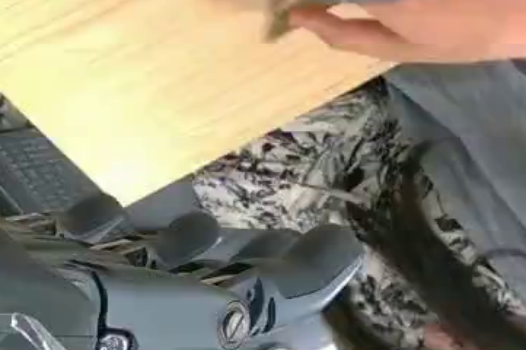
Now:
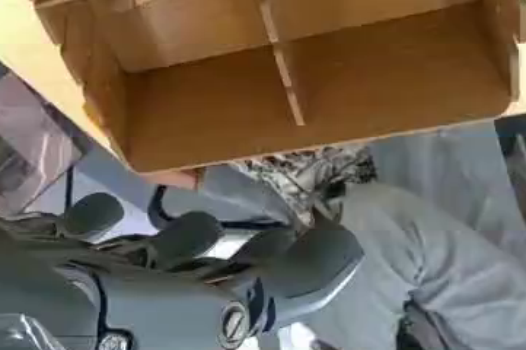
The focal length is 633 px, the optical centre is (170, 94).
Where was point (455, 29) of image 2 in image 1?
out of view
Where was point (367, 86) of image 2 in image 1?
out of view
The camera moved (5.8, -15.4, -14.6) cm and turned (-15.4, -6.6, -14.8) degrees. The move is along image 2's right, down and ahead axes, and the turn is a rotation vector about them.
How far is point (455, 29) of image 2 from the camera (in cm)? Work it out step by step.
Match in image 1: out of view, so can't triangulate
Depth ≈ 30.7 cm
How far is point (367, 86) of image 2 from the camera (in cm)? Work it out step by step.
Match in image 1: out of view, so can't triangulate
Depth ≈ 31.1 cm
